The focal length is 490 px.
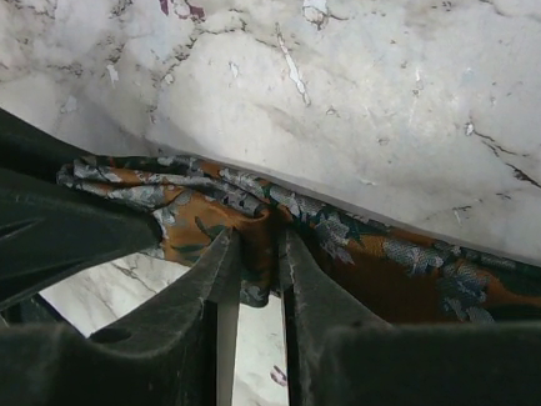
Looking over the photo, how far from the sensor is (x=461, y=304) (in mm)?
114

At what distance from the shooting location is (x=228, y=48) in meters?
0.147

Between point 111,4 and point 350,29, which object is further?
point 111,4

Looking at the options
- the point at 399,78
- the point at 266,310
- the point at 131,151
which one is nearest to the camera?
the point at 399,78

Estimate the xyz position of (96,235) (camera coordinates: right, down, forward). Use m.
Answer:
(-0.059, 0.011, 0.168)

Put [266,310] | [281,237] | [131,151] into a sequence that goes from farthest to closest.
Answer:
[131,151] > [266,310] > [281,237]

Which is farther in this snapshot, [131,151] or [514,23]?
[131,151]

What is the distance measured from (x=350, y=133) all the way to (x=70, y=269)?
11.0 centimetres

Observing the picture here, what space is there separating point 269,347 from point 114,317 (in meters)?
0.118

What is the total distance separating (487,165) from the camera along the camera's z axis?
10.7 centimetres

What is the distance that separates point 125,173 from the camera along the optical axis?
0.166 meters

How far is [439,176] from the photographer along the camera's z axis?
4.56 inches

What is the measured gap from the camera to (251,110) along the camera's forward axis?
0.149 meters

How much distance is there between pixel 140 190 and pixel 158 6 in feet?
0.203

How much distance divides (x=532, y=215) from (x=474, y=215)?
0.042 feet

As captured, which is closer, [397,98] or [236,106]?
[397,98]

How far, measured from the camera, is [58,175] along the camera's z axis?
0.546ft

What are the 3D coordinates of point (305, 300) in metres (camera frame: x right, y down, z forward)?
(0.007, 0.018, 0.092)

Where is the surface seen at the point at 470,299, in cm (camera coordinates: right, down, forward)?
(4.6, 2.2, 11.2)

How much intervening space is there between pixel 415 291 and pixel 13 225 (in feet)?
0.414

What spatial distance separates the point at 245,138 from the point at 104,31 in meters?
0.079

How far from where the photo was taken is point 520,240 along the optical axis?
0.108 meters

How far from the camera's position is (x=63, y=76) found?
219 mm
